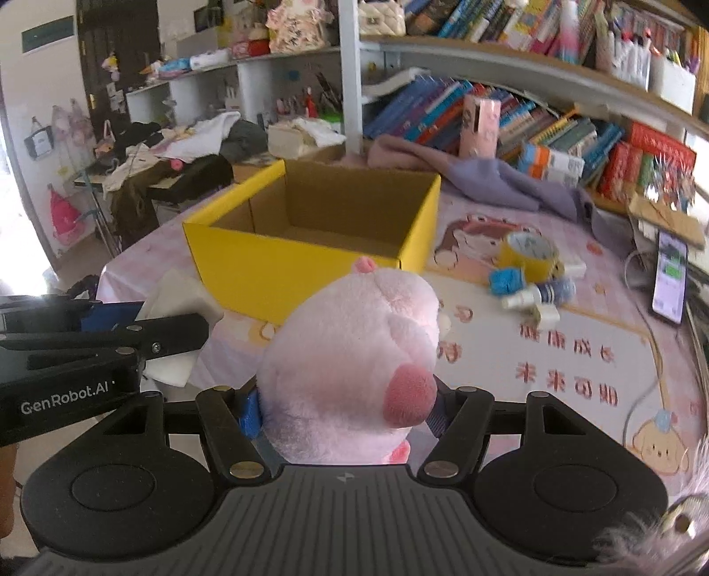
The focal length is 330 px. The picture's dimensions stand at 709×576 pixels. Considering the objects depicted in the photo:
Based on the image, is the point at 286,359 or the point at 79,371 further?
the point at 286,359

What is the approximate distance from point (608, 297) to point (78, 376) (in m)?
0.557

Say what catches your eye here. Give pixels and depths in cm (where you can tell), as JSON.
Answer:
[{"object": "pink plush pig", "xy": [355, 355], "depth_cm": 9.7}, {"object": "yellow tape roll", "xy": [530, 251]}, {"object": "blue clip", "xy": [505, 282], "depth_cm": 37.7}, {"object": "phone", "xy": [669, 277]}]

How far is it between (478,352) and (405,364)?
26.3 cm

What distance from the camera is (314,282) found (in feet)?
0.960

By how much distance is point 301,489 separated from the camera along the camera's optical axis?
52mm

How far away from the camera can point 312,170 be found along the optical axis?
17.93 inches

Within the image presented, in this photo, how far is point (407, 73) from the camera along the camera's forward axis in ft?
2.049

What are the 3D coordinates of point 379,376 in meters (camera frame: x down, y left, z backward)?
(0.023, -0.010, -0.092)

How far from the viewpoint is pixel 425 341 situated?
107mm

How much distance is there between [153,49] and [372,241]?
1682mm

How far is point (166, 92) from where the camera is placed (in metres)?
1.045

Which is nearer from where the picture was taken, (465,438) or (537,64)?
(465,438)

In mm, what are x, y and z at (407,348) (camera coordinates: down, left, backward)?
(17, -20, -103)

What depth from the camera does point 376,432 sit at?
0.095m

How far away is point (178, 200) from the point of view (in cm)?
72.5

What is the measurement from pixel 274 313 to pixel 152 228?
70.0 centimetres

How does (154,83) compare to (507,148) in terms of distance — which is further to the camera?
(154,83)
